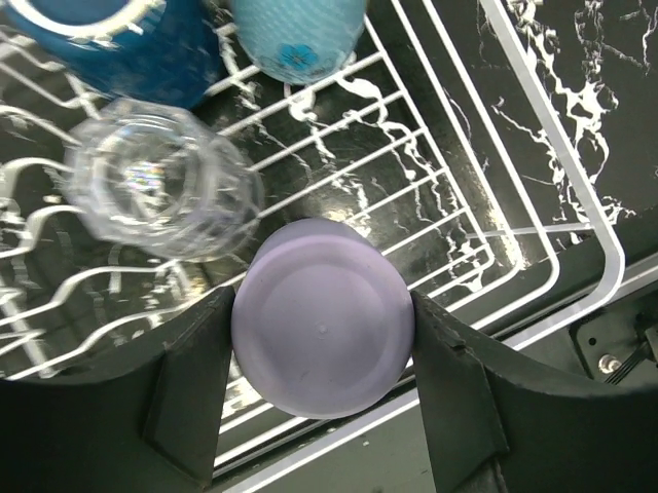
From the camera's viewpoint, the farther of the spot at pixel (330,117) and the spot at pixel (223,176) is the spot at pixel (330,117).
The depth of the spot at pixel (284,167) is 0.29 m.
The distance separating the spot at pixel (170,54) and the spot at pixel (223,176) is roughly 0.08 m.
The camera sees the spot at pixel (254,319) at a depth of 0.12 m.
